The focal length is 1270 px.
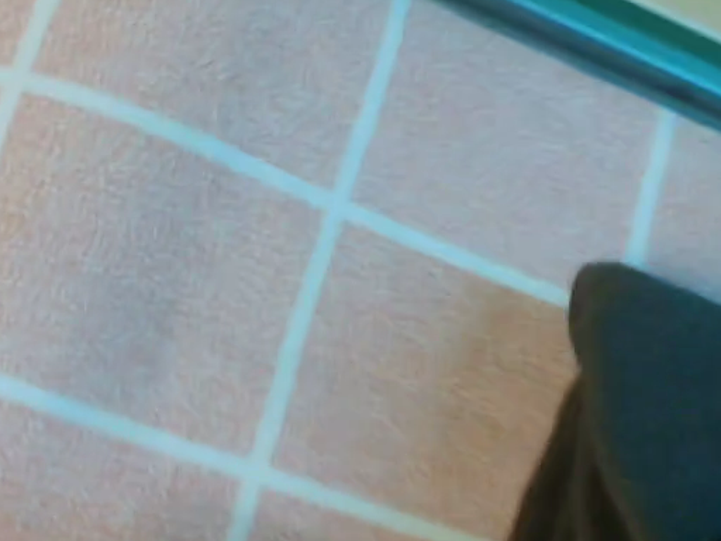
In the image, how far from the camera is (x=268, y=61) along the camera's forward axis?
0.595ft

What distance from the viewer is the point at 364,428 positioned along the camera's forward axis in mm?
174

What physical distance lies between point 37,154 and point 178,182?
19 mm

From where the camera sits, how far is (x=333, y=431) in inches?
6.80

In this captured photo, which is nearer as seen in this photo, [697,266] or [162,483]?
[162,483]

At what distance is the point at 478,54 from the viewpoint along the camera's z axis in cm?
19.3

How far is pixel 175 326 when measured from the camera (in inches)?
6.64

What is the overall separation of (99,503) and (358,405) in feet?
0.125

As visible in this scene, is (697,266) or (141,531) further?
(697,266)

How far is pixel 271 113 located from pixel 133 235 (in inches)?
1.07

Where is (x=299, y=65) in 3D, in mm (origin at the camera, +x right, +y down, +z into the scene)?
(-9, -29, 183)

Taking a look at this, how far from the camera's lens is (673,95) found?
0.200 metres

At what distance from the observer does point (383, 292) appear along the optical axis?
7.07 inches

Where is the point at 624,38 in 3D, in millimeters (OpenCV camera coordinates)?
(39, -34, 196)

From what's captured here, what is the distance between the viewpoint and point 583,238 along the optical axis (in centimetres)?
19.2

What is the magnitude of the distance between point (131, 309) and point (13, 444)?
0.078 feet

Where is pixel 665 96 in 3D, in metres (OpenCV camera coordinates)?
(0.046, -0.026, 0.200)

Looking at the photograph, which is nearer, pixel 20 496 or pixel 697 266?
pixel 20 496

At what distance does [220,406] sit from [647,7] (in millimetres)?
91

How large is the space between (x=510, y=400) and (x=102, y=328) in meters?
0.059

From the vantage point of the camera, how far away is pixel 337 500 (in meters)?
0.171
